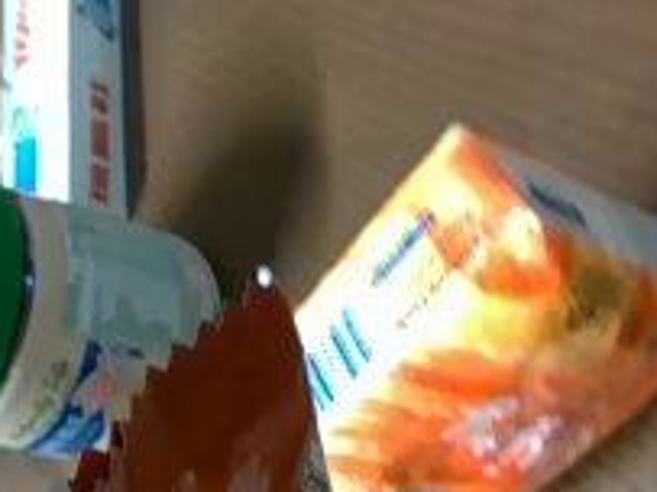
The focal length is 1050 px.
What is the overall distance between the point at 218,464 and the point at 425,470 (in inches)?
3.26

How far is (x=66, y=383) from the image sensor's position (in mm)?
244

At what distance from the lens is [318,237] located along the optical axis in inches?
10.20

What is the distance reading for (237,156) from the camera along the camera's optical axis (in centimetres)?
29.4

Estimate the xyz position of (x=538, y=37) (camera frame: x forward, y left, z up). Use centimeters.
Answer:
(22.4, -3.9, 4.0)

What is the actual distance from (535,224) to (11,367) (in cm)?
13.5

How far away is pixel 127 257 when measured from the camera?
0.262m

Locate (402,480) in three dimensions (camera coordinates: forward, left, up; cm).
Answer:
(17.3, -1.1, -3.8)

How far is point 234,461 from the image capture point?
0.096 metres

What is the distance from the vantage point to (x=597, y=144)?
20.7 cm

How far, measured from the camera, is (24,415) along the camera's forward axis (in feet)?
0.797

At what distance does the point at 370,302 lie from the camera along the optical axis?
0.164 meters

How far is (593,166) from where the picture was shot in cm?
20.6

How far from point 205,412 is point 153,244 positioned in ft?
0.595

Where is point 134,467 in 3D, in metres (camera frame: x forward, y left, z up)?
(0.090, 0.017, -0.020)
